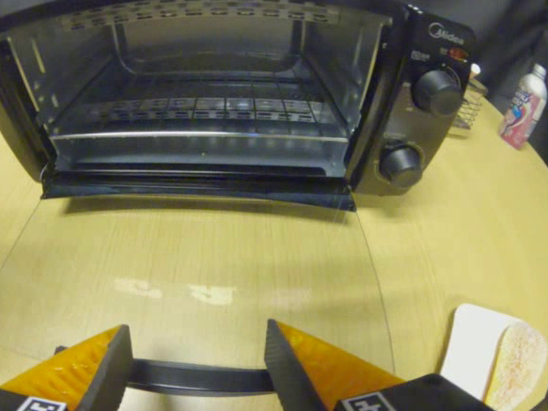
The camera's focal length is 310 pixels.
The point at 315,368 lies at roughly 10.1 cm from the camera.
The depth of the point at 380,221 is 29.0 cm.
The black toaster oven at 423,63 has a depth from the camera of 15.9 cm.
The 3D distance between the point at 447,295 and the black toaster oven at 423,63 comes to 21.4 cm.
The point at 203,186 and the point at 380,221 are 17.2 cm apart.
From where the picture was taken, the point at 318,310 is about 21.7 cm away.
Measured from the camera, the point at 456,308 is 22.5 cm away.
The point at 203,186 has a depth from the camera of 23.7 cm.
